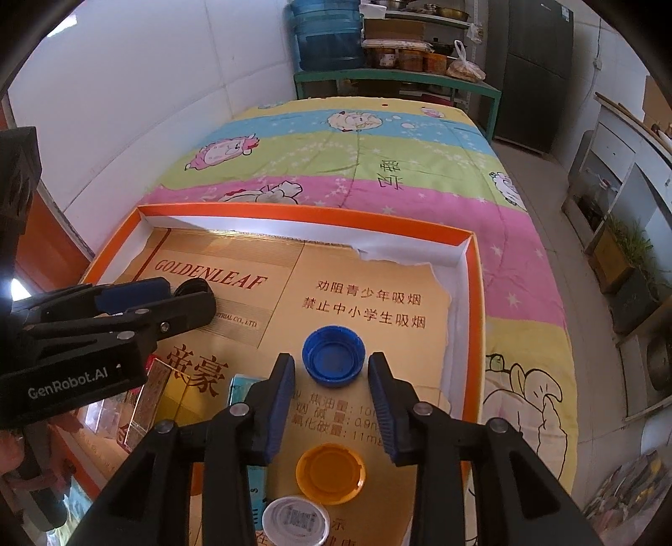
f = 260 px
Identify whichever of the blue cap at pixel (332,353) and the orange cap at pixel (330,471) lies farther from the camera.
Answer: The blue cap.
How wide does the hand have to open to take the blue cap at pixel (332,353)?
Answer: 1.2 inches.
